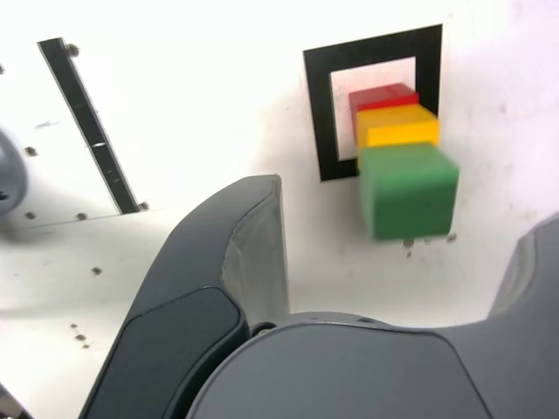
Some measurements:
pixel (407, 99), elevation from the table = 4.0 cm
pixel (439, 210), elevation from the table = 11.3 cm
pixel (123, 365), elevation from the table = 23.2 cm
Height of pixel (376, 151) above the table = 8.5 cm
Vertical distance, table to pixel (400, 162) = 10.2 cm
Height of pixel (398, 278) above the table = 0.0 cm
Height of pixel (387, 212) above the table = 11.3 cm
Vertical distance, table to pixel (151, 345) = 22.8 cm
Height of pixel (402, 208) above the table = 11.3 cm
